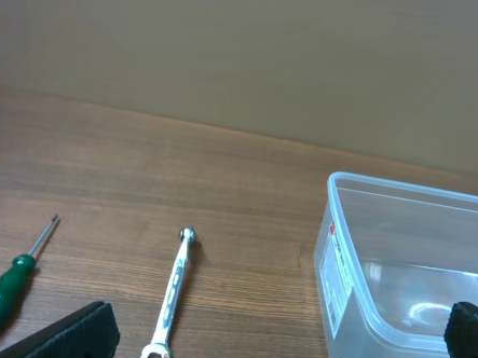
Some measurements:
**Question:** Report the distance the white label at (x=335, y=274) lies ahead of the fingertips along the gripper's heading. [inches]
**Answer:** 5.7

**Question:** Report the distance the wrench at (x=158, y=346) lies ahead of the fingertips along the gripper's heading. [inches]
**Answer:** 4.1

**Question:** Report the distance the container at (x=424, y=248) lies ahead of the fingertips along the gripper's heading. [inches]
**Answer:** 9.7

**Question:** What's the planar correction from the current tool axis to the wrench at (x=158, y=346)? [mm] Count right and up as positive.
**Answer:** (-89, -133)

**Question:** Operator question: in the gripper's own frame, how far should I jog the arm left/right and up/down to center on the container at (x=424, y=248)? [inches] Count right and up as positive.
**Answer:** (+6.0, -5.8)

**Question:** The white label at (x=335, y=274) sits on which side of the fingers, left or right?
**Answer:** right

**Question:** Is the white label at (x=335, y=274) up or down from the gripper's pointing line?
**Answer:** down

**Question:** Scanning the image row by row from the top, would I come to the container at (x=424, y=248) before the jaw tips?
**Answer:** yes

